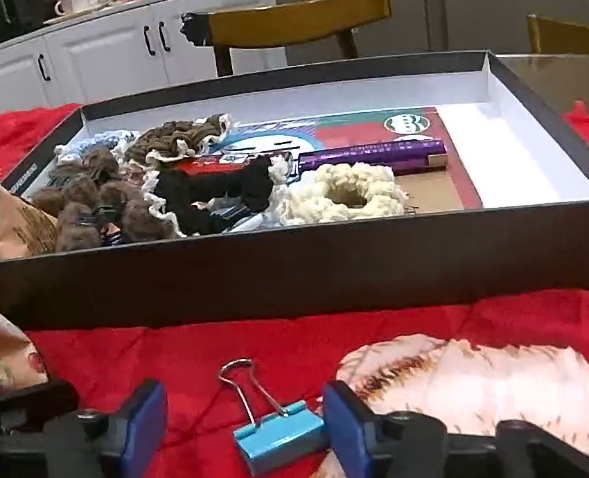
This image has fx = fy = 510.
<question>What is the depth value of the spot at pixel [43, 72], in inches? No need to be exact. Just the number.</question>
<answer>71</answer>
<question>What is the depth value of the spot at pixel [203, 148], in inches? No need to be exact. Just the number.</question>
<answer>12</answer>
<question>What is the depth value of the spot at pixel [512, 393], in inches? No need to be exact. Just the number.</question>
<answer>6</answer>
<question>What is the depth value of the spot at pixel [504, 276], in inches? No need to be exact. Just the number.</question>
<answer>7</answer>
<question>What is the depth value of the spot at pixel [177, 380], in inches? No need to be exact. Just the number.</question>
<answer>7</answer>
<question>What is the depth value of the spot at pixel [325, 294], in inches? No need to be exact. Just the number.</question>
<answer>8</answer>
